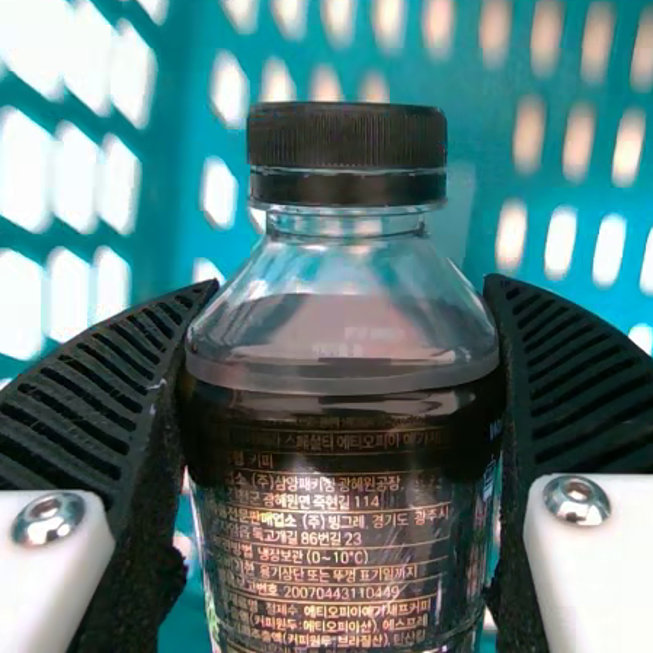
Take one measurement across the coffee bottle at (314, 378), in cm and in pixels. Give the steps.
Physical span ≈ 5.6 cm
Opposite edges: (179, 378), (502, 378)
Apparent span = 502 - 179 = 323 px
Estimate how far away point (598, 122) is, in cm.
20.1
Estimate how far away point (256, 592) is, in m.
0.095
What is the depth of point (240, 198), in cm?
21.2
